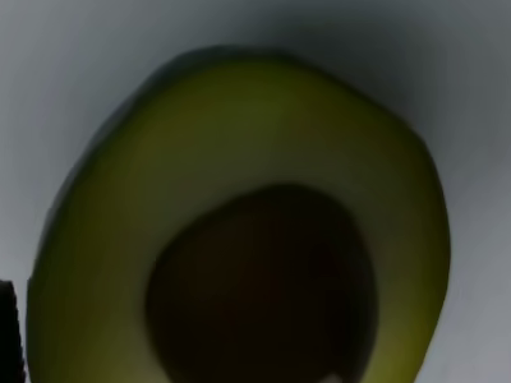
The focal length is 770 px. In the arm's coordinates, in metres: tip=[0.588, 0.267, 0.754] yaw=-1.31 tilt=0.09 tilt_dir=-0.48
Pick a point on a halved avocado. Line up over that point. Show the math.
Halved avocado: at (243, 247)
Going straight down, the gripper lands at: (271, 299)
Error right in the picture ≈ -0.005 m
Error up in the picture ≈ 0.018 m
Picture right, in the arm's axes = (cos(yaw), sin(yaw)) = (cos(-1.31), sin(-1.31)) = (0.258, -0.966)
Picture up, in the arm's axes = (-sin(yaw), cos(yaw)) = (0.966, 0.258)
Move = error right × picture right + error up × picture up = -0.005 × (0.258, -0.966) + 0.018 × (0.966, 0.258) = (0.016, 0.009) m
New position = tip + move = (0.588, 0.267) + (0.016, 0.009) = (0.604, 0.276) m
Distance to move = √(0.016² + 0.009²) = 0.018 m
Lined up to begin with (within 0.02 m)? 0.018 < 0.02, so yes
